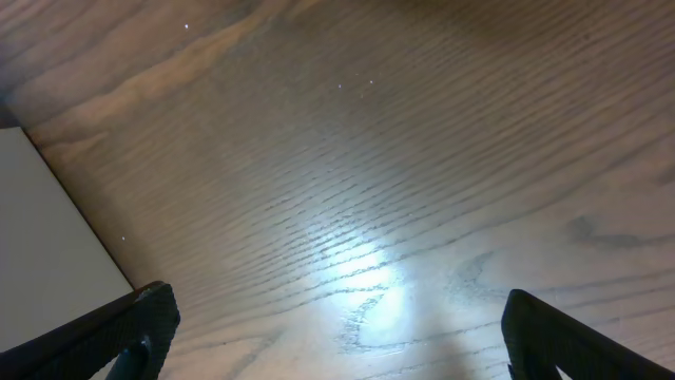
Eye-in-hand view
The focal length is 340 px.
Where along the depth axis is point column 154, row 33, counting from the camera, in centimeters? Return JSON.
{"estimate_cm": 19.8}
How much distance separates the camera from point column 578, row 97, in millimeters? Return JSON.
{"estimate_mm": 185}
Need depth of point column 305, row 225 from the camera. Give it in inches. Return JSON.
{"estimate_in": 9.0}
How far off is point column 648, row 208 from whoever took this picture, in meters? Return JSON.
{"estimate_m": 0.200}
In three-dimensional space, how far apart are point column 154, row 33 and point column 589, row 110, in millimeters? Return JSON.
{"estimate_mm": 250}
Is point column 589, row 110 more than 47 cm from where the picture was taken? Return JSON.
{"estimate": false}
